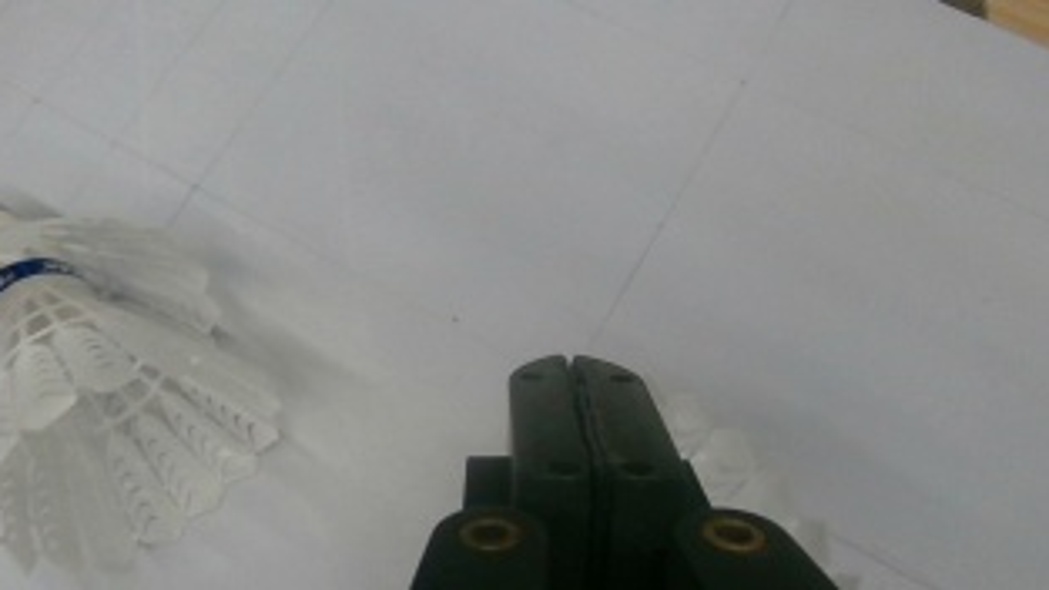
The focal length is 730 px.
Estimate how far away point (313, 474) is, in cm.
18.6
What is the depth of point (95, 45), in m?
0.218
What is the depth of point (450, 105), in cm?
20.8
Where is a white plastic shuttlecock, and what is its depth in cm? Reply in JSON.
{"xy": [112, 414], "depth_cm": 19.2}
